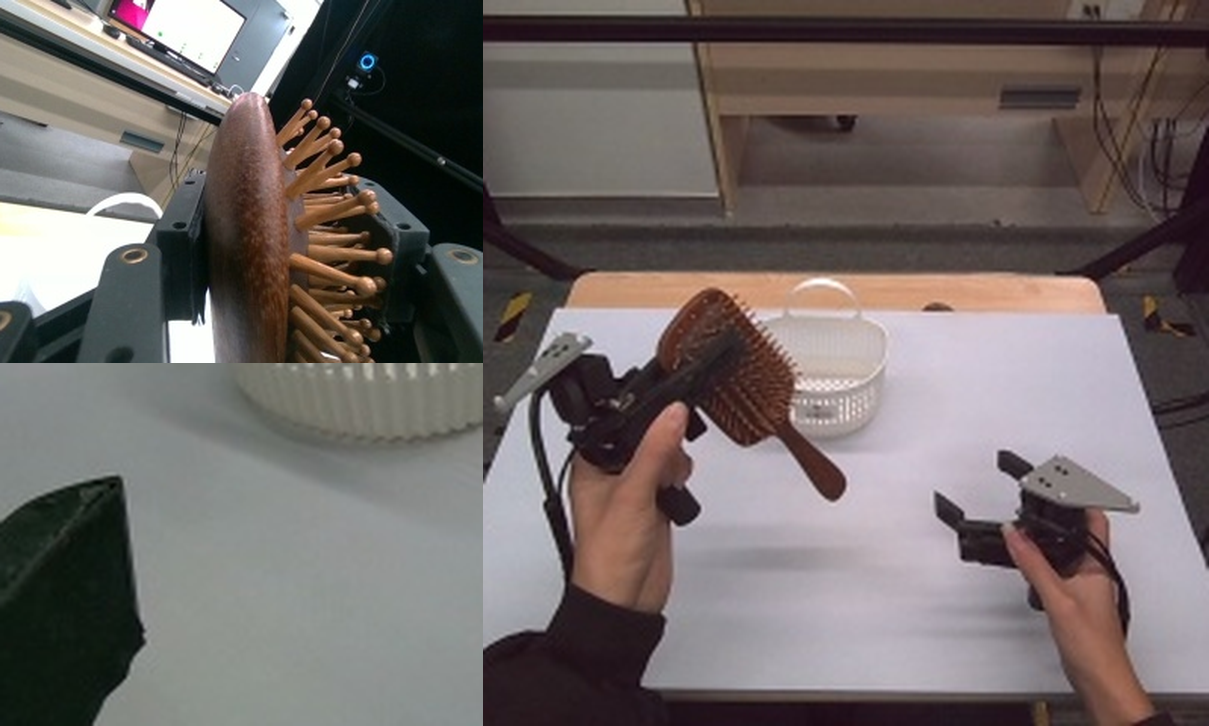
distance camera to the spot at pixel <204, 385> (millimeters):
345
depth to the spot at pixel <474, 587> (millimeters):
216
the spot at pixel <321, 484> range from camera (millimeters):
270
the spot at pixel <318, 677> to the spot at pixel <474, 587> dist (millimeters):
55
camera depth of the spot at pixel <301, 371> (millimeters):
268
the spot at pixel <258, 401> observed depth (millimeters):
308
